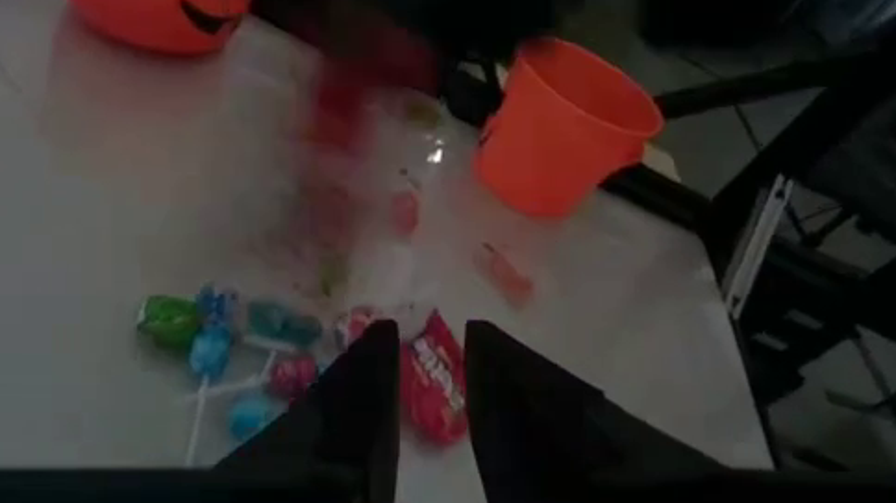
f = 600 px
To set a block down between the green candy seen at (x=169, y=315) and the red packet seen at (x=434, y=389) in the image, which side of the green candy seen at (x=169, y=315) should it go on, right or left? Right.
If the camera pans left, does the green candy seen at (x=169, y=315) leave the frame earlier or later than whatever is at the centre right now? Later.
